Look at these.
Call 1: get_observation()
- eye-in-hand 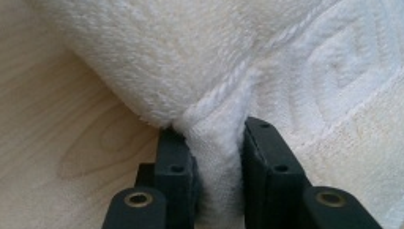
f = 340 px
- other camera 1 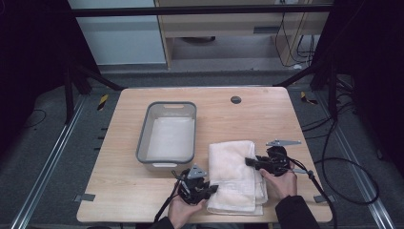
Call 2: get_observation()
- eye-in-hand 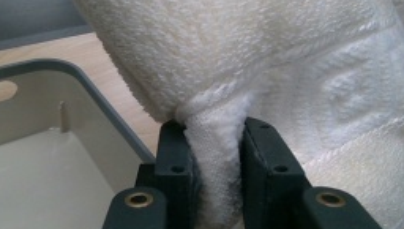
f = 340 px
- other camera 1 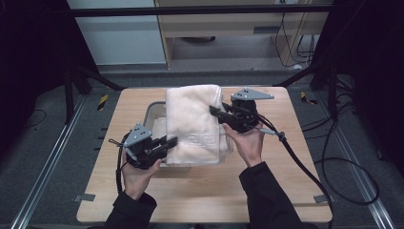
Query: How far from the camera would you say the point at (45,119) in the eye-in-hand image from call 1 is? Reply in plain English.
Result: 13.3 cm from the camera.
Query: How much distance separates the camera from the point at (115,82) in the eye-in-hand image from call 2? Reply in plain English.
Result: Depth: 46.5 cm.
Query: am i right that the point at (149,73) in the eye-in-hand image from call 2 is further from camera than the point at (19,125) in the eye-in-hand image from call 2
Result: no
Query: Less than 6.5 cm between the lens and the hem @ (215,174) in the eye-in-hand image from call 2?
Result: no
